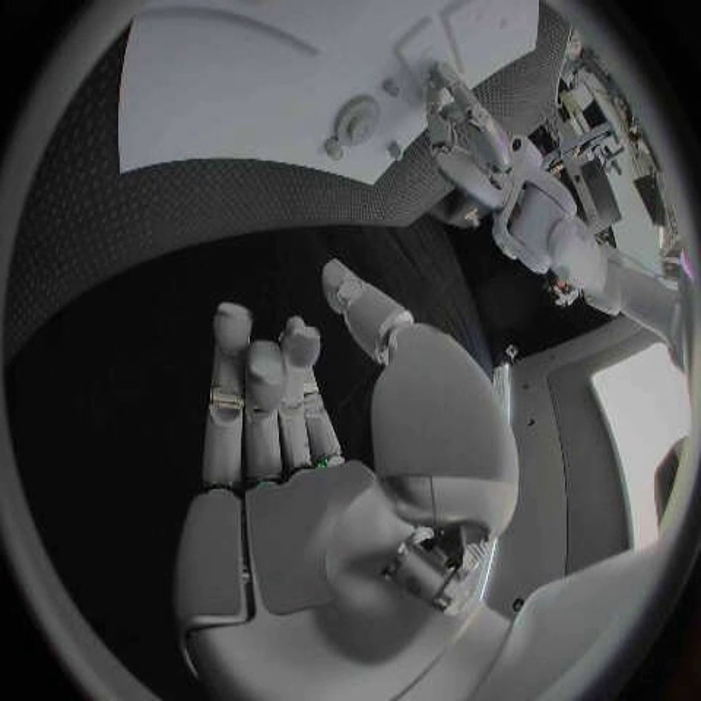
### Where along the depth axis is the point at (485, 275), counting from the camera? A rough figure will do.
2757 millimetres.

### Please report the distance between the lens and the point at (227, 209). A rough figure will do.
205 millimetres.

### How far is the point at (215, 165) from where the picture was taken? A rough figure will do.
142 millimetres.

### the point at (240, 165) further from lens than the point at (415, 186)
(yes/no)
No.

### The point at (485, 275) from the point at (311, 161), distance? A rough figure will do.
3615 millimetres.

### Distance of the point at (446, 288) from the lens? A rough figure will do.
2321 millimetres.

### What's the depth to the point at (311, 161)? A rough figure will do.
218 millimetres.

